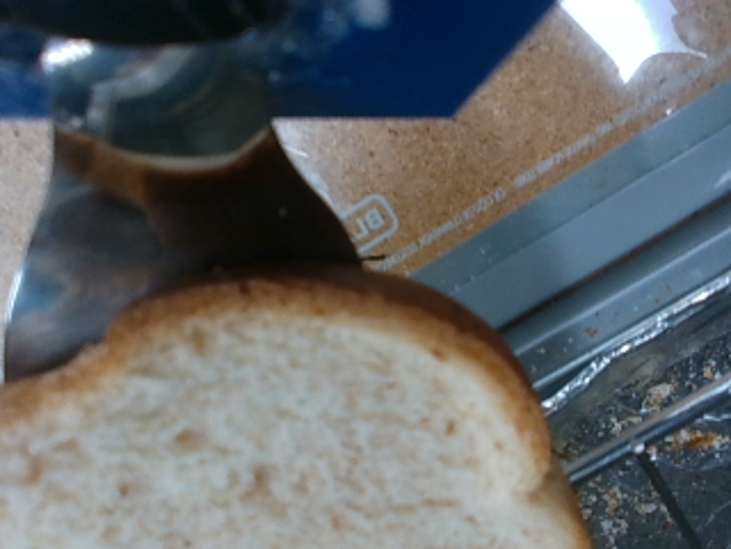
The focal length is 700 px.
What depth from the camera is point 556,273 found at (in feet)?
0.548

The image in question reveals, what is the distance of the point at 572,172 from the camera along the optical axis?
170 mm

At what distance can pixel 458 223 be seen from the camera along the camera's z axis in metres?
0.173

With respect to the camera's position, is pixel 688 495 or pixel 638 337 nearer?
pixel 638 337

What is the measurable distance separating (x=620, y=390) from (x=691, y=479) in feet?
0.121

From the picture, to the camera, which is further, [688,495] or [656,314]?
[688,495]

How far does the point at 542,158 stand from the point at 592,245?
0.079 feet

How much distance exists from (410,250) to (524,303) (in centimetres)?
3.1

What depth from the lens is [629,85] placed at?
0.166 m

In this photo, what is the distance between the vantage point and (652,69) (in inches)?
6.53

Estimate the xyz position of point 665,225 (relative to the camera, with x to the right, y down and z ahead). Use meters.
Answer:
(0.068, -0.011, 0.164)

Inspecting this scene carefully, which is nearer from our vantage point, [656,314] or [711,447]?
[656,314]

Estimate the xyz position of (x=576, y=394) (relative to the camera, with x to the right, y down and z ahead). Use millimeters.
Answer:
(47, 29, 163)

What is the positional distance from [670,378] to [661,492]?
0.033 metres

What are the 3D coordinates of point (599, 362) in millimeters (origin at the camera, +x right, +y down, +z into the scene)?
(51, 21, 159)

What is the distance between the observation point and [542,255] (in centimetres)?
16.8

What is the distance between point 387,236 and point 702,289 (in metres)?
0.073

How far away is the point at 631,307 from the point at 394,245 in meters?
0.058

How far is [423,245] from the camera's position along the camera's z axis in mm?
175

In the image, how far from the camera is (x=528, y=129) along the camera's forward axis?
169mm

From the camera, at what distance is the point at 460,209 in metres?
0.173
